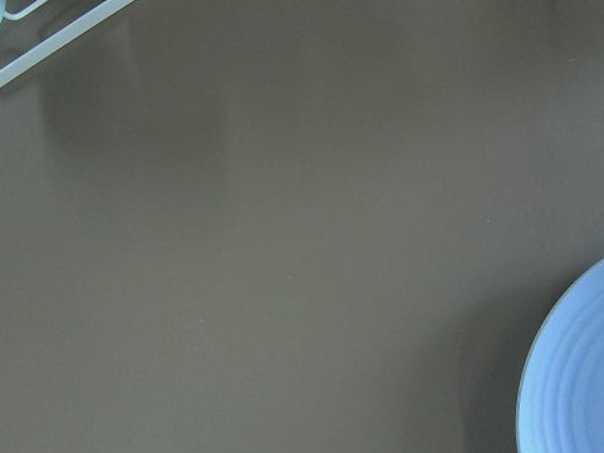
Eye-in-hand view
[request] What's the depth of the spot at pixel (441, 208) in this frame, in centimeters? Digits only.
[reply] 35.2
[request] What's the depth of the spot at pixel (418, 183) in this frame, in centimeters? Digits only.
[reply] 35.4
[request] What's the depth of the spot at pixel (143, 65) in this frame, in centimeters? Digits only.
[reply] 37.8
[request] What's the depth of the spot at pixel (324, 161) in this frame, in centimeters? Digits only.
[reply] 36.2
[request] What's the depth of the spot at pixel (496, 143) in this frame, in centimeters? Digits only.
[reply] 35.0
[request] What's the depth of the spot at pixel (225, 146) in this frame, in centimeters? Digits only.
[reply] 36.9
